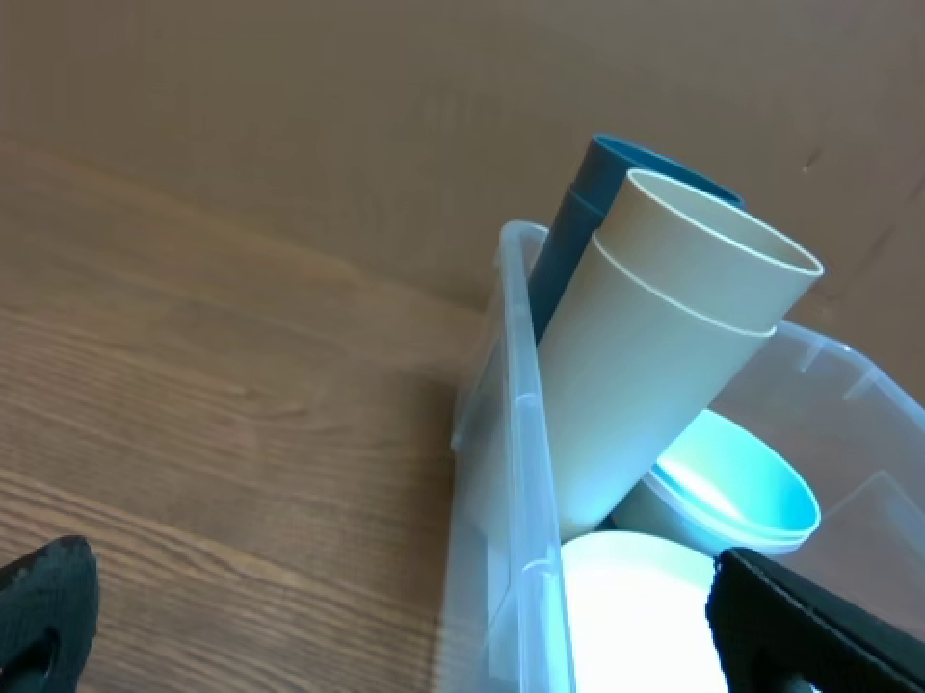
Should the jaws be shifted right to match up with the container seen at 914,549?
Yes
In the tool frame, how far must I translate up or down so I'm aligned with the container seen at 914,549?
Go 184 millimetres down.
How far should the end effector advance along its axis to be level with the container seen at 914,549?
194 millimetres in the pointing direction.
